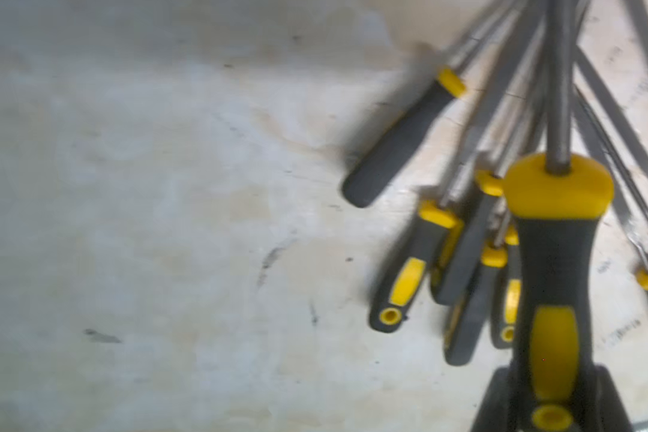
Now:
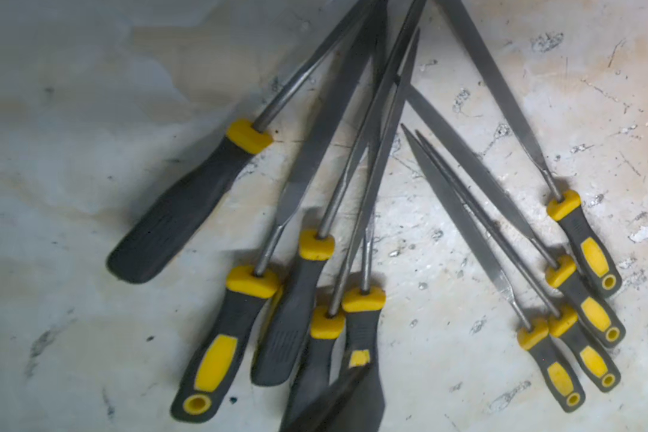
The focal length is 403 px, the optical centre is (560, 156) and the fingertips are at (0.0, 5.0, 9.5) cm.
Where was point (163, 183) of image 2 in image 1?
[379, 123]
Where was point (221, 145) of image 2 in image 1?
[429, 91]
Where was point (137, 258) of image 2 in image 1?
[363, 187]
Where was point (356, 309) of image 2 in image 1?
[515, 243]
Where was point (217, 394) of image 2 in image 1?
[405, 309]
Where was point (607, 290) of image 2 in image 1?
out of view
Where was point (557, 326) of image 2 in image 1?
out of view
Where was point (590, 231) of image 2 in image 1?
out of view
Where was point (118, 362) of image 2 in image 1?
[324, 278]
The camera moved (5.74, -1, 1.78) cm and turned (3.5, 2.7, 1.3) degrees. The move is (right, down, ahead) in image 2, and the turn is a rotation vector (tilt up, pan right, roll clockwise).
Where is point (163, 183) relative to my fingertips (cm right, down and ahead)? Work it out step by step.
Match in image 1: (379, 123)
Lens distortion: small
With the camera's turn undone = (379, 123) rotated by (-3.5, -2.7, -1.3) degrees = (356, 152)
Disparity in x = 356 - 163 = 193 px
Pixels from centre = 356 - 560 = -204 px
Depth = (focal length * move right - pixels from centre * move ahead) / disparity = (403 * 5.74 - (-204) * 1.78) / 193 = (2313.22 - (-363.12)) / 193 = 2676.34 / 193 = 13.9 cm
Right of the camera = (x - centre x) * depth / focal length = (163 - 560) * 13.9 / 403 = -13.7 cm
Down from the camera = (y - centre y) * depth / focal length = (183 - 156) * 13.9 / 403 = 0.9 cm
From the fingertips = (right, down, depth) - fingertips = (-13.7, 0.9, 13.9) - (0.0, 5.0, 9.5) = (-13.7, -4.1, 4.4) cm
Is that point where the fingertips would close? no
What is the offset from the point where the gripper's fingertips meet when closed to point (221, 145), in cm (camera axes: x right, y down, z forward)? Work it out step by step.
Match in image 1: (429, 91)
Lens distortion: small
With the camera's turn undone = (429, 91) rotated by (-3.5, -2.7, -1.3) degrees = (408, 118)
Disparity in x = 408 - 221 = 187 px
Pixels from centre = 408 - 560 = -152 px
Depth = (focal length * move right - pixels from centre * move ahead) / disparity = (403 * 5.74 - (-152) * 1.78) / 187 = (2313.22 - (-270.56)) / 187 = 2583.78 / 187 = 13.8 cm
Right of the camera = (x - centre x) * depth / focal length = (221 - 560) * 13.8 / 403 = -11.6 cm
Down from the camera = (y - centre y) * depth / focal length = (145 - 156) * 13.8 / 403 = -0.4 cm
From the fingertips = (right, down, depth) - fingertips = (-11.6, -0.4, 13.8) - (0.0, 5.0, 9.5) = (-11.6, -5.4, 4.3) cm
Is that point where the fingertips would close? no
